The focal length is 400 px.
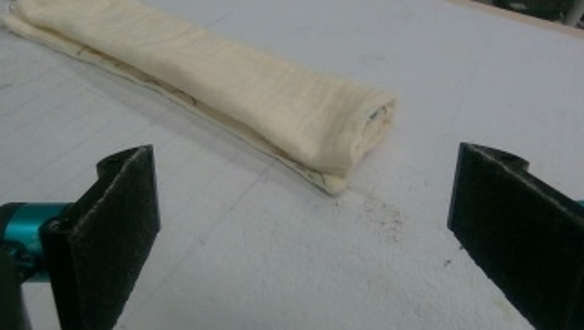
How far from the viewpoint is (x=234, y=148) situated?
22.8 centimetres

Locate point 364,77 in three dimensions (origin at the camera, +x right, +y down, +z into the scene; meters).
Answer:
(0.052, -0.064, 0.293)

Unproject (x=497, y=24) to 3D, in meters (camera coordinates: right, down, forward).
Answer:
(0.187, -0.129, 0.372)

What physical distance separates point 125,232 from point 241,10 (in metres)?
0.31

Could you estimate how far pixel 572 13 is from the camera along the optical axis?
5.228 feet

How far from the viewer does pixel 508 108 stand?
0.28 meters

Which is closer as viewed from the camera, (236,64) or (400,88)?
(236,64)

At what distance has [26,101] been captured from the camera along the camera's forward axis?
0.24m

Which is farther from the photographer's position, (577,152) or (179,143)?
(577,152)

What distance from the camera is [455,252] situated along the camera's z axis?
0.19 m

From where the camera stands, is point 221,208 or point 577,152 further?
point 577,152

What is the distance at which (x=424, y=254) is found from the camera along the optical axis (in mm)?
191

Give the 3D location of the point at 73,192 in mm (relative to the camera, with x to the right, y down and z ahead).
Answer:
(-111, 14, 195)

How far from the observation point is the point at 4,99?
0.786 ft

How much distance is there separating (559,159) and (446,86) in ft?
0.28

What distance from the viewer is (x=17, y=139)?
0.710 feet

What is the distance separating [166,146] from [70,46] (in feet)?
0.43

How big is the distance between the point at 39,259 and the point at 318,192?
15.6 cm

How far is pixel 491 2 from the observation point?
2021mm

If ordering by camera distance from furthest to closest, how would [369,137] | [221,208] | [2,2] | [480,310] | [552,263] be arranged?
1. [2,2]
2. [369,137]
3. [221,208]
4. [480,310]
5. [552,263]

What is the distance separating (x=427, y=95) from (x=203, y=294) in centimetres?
20.5

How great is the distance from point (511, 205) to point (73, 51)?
0.29 m

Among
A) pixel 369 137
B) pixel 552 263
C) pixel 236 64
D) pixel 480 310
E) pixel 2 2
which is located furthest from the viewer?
pixel 2 2
